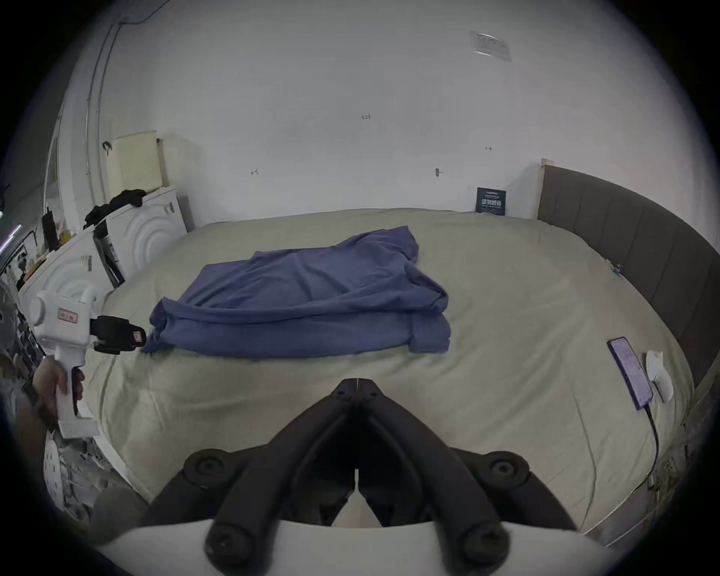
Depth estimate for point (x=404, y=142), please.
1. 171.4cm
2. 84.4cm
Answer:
2
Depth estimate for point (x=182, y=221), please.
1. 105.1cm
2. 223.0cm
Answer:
1
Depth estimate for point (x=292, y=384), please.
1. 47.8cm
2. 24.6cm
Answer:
2
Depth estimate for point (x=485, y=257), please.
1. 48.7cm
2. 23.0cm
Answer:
1
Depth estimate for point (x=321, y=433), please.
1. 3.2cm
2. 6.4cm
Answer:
2
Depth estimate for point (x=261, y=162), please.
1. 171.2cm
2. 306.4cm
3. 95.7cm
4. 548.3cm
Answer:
3
